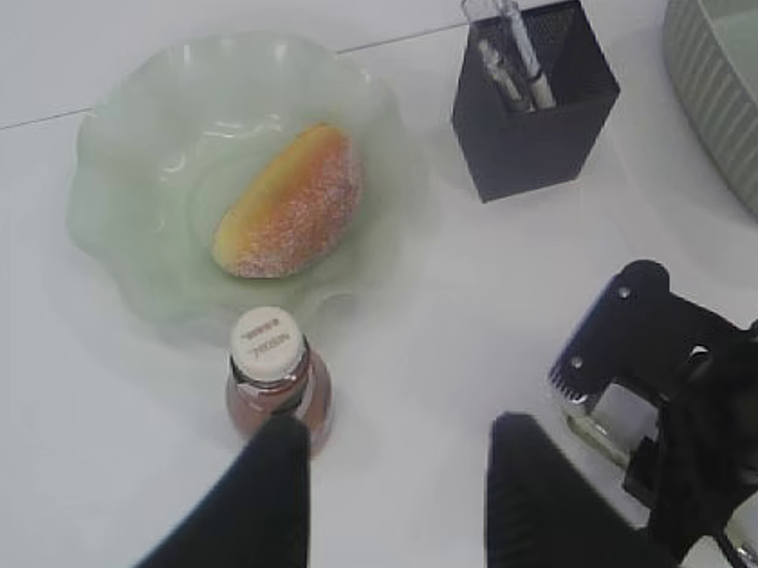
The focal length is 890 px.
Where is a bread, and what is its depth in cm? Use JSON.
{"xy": [295, 211], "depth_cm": 53.7}
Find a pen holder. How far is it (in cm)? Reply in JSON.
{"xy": [538, 148], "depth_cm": 55.8}
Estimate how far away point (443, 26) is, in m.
0.672
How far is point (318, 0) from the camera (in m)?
0.680
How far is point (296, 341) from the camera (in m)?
0.395
